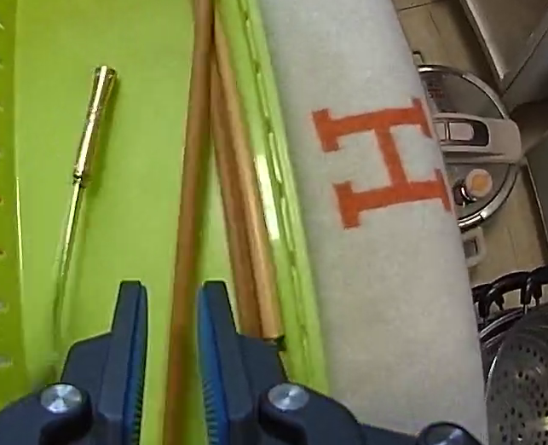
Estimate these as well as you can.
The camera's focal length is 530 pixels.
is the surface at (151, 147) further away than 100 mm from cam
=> yep
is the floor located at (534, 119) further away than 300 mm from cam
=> yep
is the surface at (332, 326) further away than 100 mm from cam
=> yep
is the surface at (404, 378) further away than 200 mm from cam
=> nope
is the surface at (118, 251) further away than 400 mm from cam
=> nope
